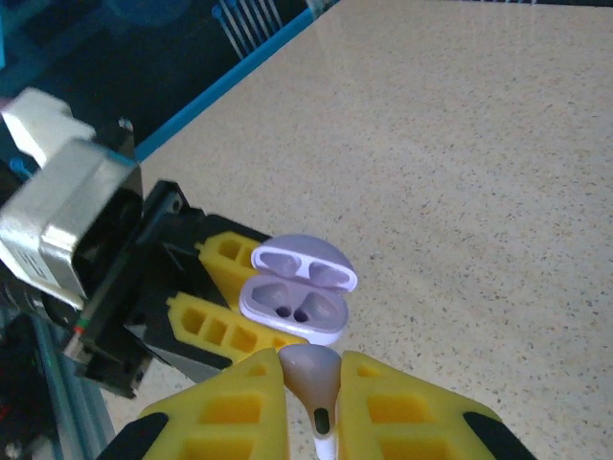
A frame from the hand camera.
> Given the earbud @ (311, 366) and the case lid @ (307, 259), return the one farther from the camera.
The case lid
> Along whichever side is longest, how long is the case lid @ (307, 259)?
About 42 mm
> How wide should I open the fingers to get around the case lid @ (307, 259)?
About 21 mm
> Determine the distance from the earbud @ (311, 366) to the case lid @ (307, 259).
About 78 mm
